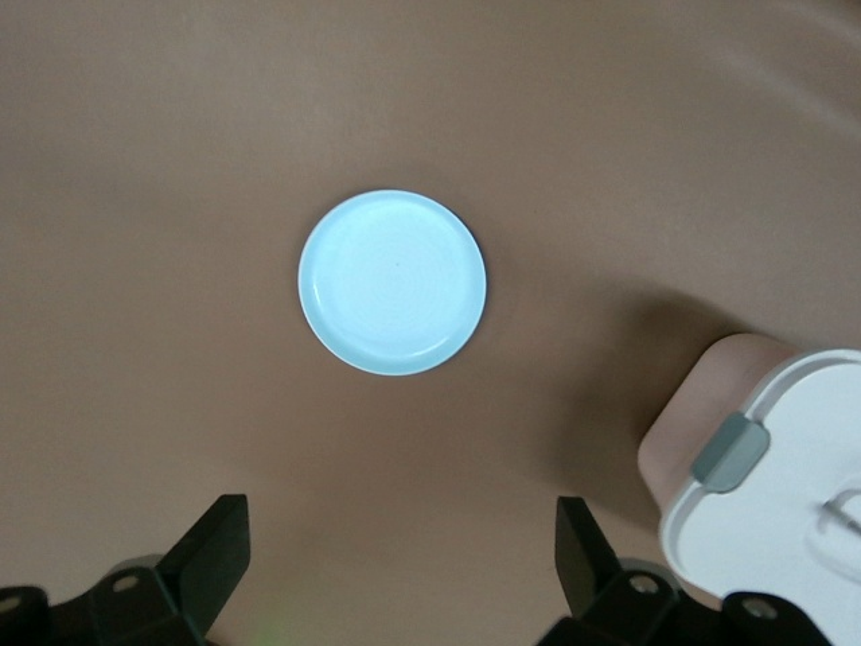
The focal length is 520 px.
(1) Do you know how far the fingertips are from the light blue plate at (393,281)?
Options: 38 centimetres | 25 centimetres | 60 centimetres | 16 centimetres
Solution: 38 centimetres
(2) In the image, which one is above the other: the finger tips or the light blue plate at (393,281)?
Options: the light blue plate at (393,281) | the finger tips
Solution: the light blue plate at (393,281)
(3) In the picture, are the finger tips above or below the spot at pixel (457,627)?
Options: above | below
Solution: above
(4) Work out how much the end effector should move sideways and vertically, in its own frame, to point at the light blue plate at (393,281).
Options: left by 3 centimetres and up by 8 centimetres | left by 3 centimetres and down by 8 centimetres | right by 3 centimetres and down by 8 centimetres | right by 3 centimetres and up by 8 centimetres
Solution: left by 3 centimetres and up by 8 centimetres
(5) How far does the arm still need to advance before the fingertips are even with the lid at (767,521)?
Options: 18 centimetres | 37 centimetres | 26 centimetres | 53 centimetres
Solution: 26 centimetres
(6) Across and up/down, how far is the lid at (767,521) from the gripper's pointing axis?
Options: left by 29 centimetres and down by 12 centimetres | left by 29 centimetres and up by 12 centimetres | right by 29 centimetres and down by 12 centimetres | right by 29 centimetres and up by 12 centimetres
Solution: right by 29 centimetres and down by 12 centimetres
